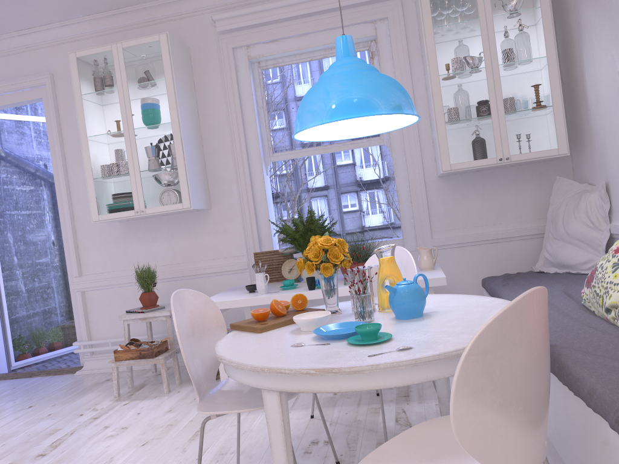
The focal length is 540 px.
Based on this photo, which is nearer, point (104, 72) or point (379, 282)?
point (379, 282)

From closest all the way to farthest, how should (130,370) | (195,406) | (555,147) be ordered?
1. (195,406)
2. (555,147)
3. (130,370)

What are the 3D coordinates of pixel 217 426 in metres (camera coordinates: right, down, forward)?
(-0.50, 1.05, 2.90)

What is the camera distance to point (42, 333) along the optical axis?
17.3ft

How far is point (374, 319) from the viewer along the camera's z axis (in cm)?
203

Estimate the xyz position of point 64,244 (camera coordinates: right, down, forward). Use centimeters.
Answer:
(-212, 11, 464)

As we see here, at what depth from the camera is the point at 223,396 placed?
6.65 feet

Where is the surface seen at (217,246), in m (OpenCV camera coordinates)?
(-0.74, 0.12, 4.34)

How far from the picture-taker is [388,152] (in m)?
7.36

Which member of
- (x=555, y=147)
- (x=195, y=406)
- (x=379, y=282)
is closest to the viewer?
(x=379, y=282)

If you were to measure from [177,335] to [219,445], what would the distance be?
1.07 m

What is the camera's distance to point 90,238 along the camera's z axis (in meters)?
4.54

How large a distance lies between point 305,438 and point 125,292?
2.50m

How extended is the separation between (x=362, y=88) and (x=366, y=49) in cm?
226

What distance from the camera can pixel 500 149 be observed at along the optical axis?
3.55 m

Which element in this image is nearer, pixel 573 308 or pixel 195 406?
pixel 573 308

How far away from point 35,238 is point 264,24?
10.2ft

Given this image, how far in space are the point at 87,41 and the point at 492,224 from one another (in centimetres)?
358

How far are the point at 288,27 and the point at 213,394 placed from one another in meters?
3.05

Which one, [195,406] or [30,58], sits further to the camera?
[30,58]

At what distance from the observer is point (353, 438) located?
8.21ft

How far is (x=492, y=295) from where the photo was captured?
3.40 m

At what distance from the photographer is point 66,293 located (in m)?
5.50
